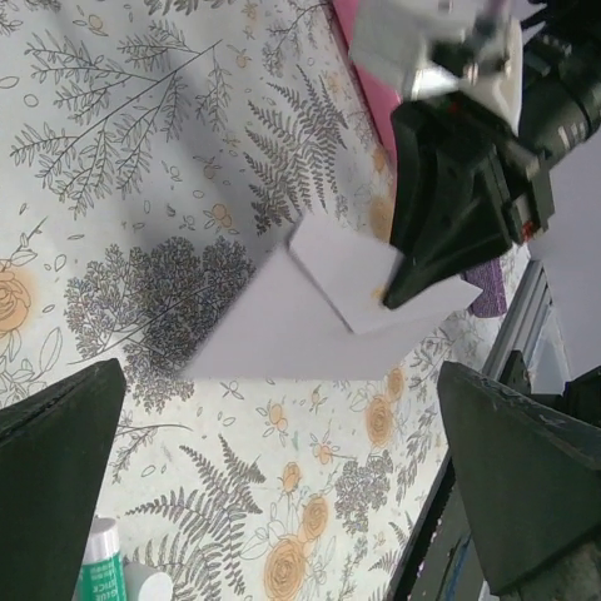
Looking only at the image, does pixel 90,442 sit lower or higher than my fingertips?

lower

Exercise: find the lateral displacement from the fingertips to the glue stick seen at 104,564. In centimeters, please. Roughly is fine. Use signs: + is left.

8

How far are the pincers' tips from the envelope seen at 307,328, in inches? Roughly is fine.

6

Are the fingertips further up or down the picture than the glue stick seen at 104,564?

up

